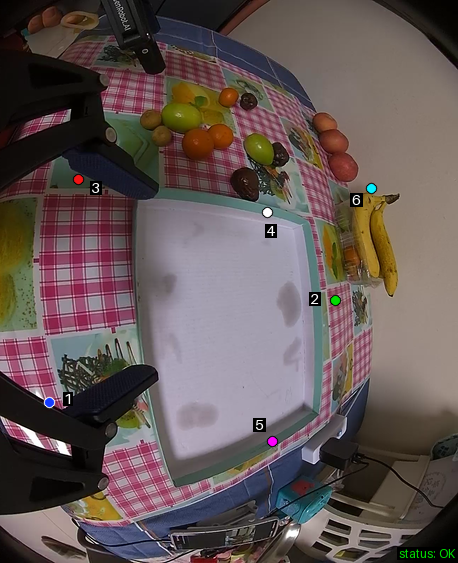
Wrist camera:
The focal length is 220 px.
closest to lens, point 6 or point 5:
point 5
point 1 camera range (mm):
120
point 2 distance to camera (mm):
333
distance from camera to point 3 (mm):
159
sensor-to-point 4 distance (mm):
248
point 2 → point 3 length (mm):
401
